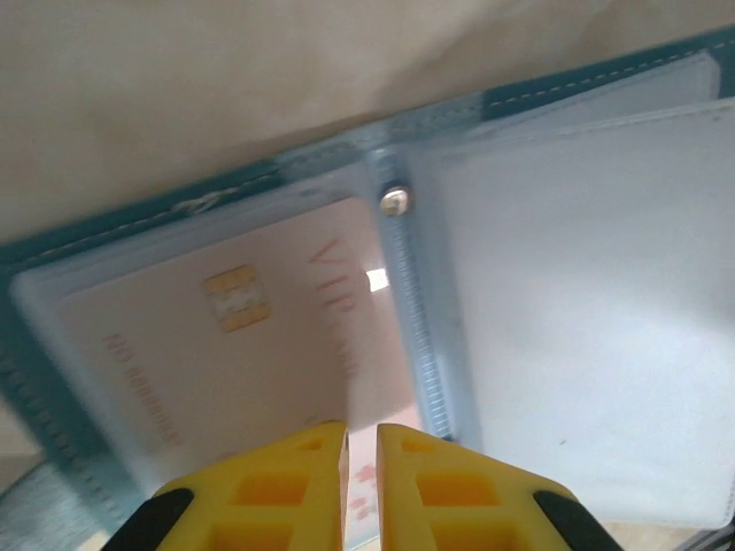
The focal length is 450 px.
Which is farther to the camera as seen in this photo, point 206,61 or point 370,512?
point 370,512

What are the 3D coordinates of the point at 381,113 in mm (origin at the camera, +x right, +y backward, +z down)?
(4, -86, -32)

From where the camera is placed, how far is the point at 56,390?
0.077 m

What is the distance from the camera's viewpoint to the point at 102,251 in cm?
7.3

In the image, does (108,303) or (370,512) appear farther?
(370,512)

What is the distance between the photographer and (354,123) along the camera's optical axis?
3.36 inches

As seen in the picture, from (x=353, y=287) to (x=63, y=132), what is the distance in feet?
0.179

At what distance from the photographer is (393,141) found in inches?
3.39

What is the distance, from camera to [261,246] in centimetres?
8.0

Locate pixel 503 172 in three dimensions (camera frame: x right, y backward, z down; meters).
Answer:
(0.029, -0.090, -0.021)

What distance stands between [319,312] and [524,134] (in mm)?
53

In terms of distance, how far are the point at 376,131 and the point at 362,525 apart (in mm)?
94

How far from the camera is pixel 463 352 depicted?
0.104 metres

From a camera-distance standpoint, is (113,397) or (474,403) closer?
(113,397)

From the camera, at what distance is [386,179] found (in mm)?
86

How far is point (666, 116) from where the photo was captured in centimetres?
8.8

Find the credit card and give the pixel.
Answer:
(230,344)
